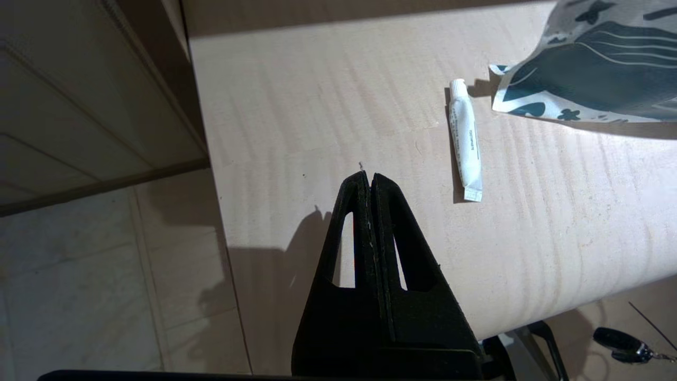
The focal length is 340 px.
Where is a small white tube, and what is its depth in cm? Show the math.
Location: (465, 143)
Edges: (455, 79), (475, 202)
Size in the image = √((475 - 455)² + (202 - 79)²) = 125 px
True size ≈ 7.6 cm
Distance = focal length × true size / size in the image = 340 × 7.6 / 125 = 20.7 cm
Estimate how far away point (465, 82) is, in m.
0.218
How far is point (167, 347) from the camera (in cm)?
87.9
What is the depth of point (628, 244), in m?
0.214
